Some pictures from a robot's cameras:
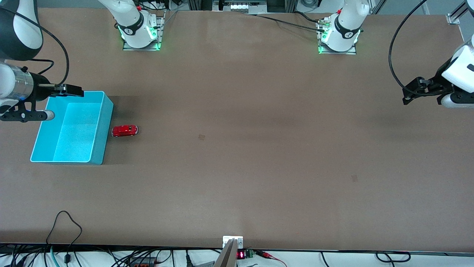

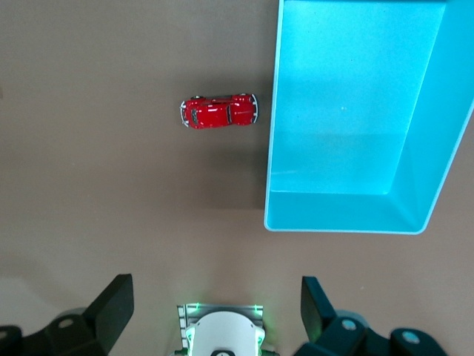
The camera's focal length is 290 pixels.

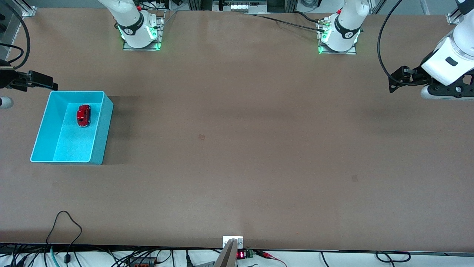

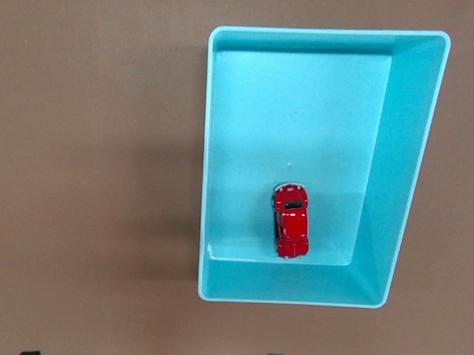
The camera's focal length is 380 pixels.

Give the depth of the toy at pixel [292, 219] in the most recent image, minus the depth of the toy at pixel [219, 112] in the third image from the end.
10.4 cm
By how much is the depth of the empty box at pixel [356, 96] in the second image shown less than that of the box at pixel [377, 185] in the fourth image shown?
7.1 cm
